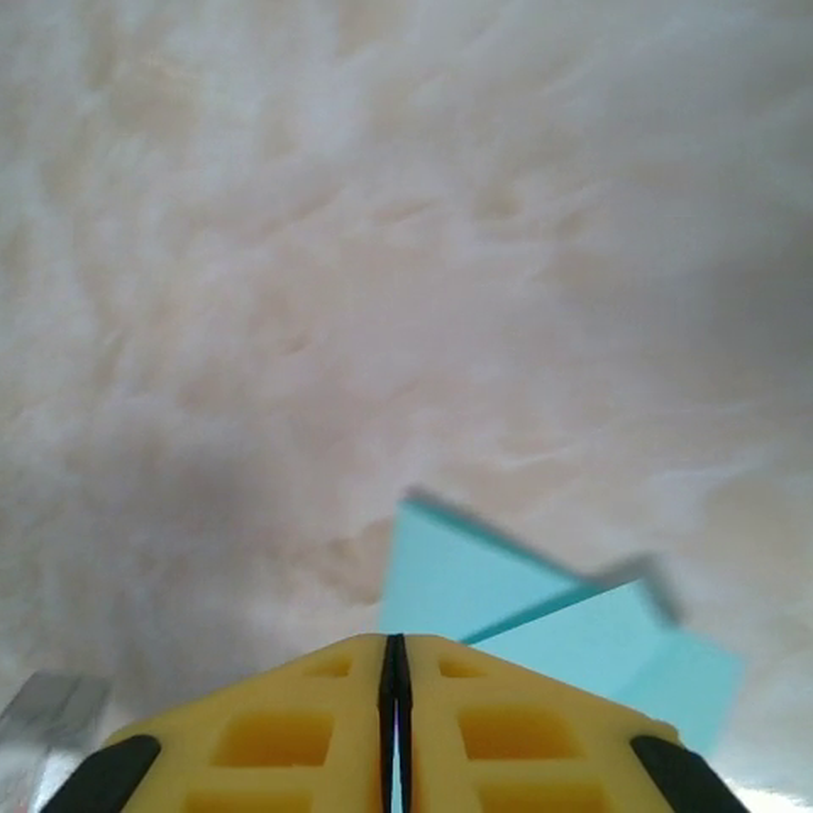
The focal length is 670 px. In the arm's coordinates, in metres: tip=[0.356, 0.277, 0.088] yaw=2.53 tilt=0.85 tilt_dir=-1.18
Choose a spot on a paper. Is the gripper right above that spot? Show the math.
Paper: pixel (529, 627)
Spot straight below the gripper: (634, 561)
Offset right in the image ≈ -0.028 m
Offset up in the image ≈ -0.022 m
Image right, in the arm's axes = (cos(yaw), sin(yaw)) = (cos(2.53), sin(2.53)) = (-0.819, 0.574)
Image up, in the arm's axes = (-sin(yaw), cos(yaw)) = (-0.574, -0.819)
Move = offset right × image right + offset up × image up = -0.028 × (-0.819, 0.574) + (-0.022) × (-0.574, -0.819) = (0.036, 0.002) m
Goal = tip + move = (0.356, 0.277) + (0.036, 0.002) = (0.392, 0.279) m
Distance to move = √(0.036² + 0.002²) = 0.036 m
Lined up (within 0.02 m)? 0.036 ≥ 0.02, so no
